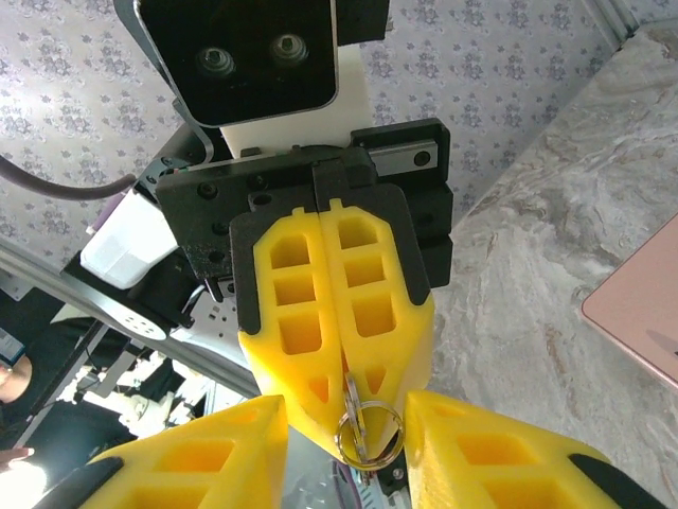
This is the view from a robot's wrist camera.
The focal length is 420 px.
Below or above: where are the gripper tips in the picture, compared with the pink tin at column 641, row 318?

Below.

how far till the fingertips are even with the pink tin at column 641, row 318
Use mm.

~216 mm.

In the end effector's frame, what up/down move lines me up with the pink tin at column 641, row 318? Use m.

Down 0.126 m.

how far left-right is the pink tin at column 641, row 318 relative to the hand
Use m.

Right 0.250 m.

